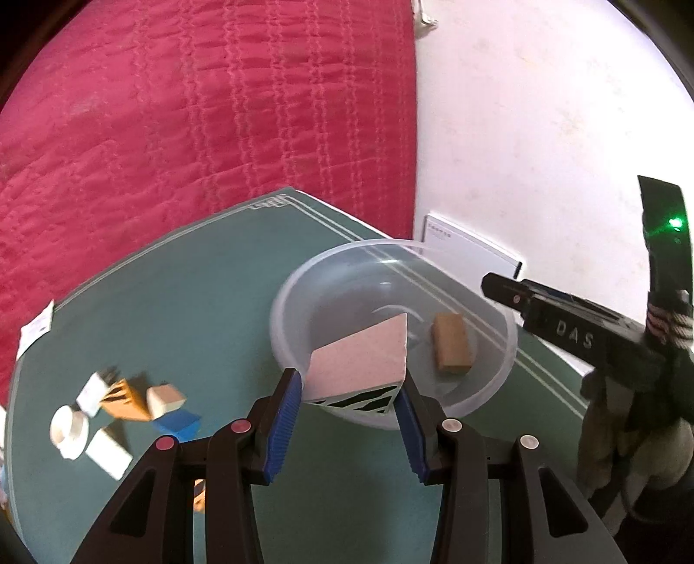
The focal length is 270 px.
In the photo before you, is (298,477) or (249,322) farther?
(249,322)

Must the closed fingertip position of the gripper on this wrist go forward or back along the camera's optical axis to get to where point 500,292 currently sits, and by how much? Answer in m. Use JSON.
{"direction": "forward", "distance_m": 0.027}

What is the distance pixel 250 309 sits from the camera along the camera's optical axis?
28.5 cm

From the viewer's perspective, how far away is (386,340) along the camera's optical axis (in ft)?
0.344

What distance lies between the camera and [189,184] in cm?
45.9

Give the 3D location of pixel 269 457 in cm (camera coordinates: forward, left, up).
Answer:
(6.7, 2.4, -4.5)

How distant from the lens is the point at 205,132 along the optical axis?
0.415 metres

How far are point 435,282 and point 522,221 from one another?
571 mm

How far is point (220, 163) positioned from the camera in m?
0.480

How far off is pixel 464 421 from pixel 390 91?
0.834 m

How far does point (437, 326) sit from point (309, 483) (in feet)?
0.559

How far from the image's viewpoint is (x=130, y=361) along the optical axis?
0.230 metres

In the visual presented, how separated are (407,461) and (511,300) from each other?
0.434 feet

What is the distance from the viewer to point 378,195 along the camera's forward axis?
79.7 centimetres

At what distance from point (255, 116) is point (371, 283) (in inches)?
19.09

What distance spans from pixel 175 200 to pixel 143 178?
96mm

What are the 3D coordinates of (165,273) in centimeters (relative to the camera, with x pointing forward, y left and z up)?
(35.2, 29.5, 5.1)

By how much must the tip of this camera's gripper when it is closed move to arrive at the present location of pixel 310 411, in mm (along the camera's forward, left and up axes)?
(69, 30, -49)

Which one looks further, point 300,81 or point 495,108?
point 495,108

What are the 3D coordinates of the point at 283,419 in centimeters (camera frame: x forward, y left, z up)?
(8.6, 2.3, -4.0)

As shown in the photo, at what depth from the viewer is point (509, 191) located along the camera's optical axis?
2.068 ft

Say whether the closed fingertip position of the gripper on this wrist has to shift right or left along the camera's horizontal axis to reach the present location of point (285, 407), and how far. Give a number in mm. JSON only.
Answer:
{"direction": "left", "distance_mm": 23}

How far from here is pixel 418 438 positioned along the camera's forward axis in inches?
2.92

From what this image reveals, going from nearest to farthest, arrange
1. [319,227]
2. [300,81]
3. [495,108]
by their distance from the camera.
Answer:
[319,227] < [300,81] < [495,108]

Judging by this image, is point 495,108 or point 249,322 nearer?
point 249,322

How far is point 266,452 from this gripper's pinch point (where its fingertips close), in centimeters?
6.8

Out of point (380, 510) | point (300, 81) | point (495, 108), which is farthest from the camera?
point (495, 108)
